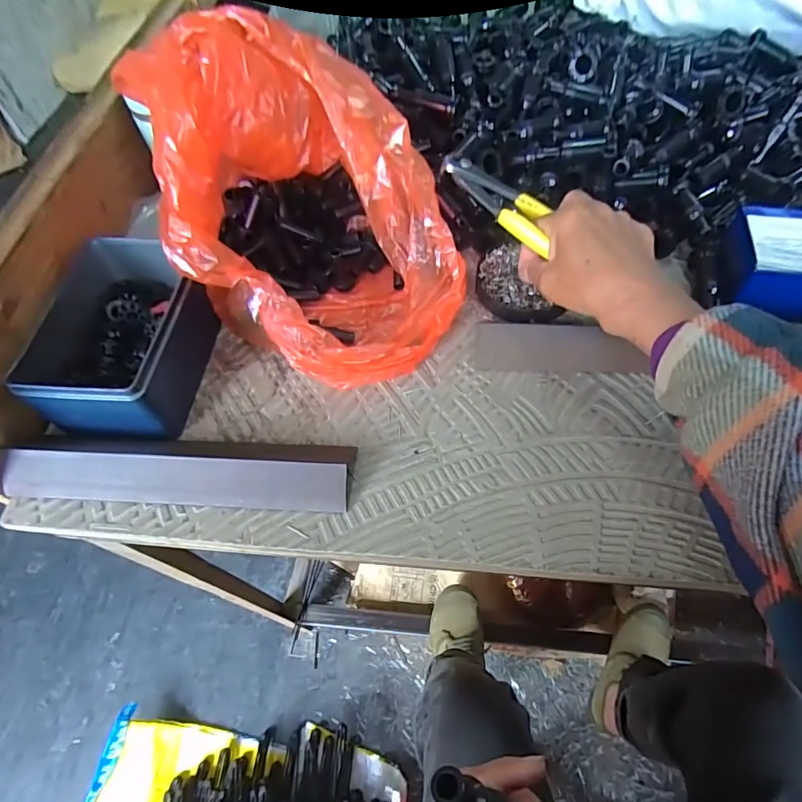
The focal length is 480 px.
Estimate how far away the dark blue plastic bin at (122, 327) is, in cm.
35.3
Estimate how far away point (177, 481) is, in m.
0.307
